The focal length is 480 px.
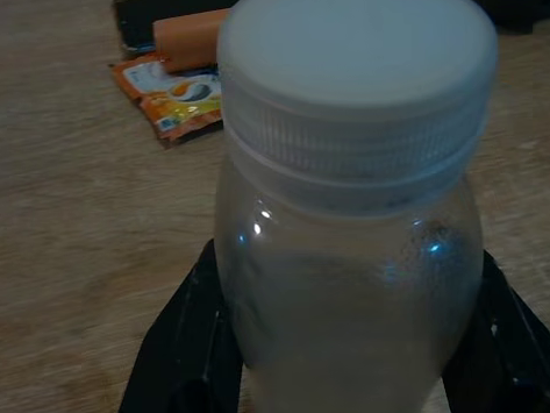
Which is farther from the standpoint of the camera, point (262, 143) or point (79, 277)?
point (79, 277)

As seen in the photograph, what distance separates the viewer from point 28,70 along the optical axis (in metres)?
0.31

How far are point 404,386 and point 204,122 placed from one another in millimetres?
195

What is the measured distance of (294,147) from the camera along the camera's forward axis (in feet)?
0.18

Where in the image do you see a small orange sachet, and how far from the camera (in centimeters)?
(170,100), 26.2 centimeters

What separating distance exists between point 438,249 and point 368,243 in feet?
0.04

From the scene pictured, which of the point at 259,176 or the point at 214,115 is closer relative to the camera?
the point at 259,176

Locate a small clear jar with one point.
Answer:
(351, 227)

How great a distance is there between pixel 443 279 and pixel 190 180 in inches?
6.95

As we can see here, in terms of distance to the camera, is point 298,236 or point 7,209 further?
point 7,209

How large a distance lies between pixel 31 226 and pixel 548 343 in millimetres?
209

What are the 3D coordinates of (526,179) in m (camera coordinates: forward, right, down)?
(0.211, 0.117, -0.012)

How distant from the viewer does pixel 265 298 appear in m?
0.07

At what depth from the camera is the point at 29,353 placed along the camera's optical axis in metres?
0.17

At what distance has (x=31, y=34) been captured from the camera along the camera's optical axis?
33.8 cm

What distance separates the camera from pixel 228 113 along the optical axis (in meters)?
0.06

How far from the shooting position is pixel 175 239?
0.20 m

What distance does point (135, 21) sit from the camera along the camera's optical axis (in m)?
0.32

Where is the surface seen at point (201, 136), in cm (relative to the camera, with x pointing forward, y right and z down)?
(25.0, -3.8, -3.7)
